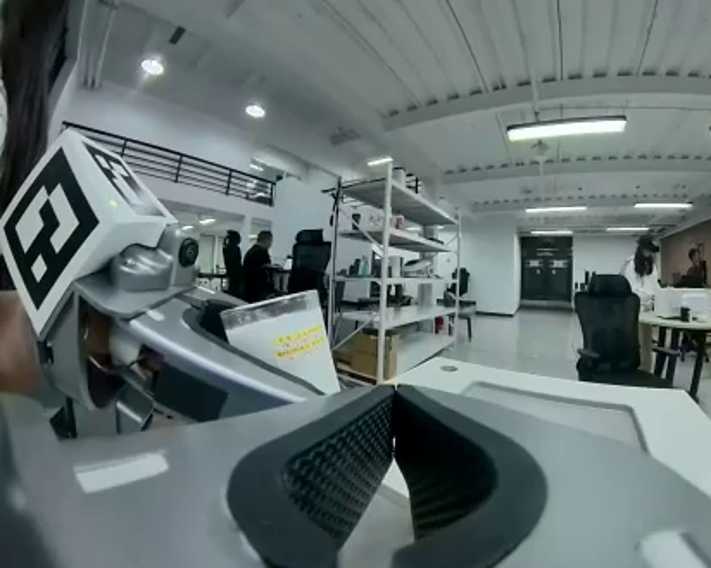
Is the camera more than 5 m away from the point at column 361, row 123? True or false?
false
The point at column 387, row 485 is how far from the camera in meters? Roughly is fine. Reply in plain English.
Looking through the camera, the point at column 387, row 485 is about 0.3 m away.
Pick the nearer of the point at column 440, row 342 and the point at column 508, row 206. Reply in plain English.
For the point at column 440, row 342 versus the point at column 508, row 206, closer to the camera is the point at column 440, row 342.
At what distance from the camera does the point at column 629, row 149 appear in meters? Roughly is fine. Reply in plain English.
Seen from the camera, the point at column 629, row 149 lies at a depth of 1.8 m.
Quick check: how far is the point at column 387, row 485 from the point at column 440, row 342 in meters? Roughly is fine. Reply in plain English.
As the crow flies, the point at column 387, row 485 to the point at column 440, row 342 is 2.7 m.
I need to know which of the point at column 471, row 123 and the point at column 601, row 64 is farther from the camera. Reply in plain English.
Between the point at column 601, row 64 and the point at column 471, row 123, the one that lies farther from the camera is the point at column 471, row 123.
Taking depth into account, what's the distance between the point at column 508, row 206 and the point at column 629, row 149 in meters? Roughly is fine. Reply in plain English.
The direct distance between the point at column 508, row 206 and the point at column 629, row 149 works out to 2.3 m.
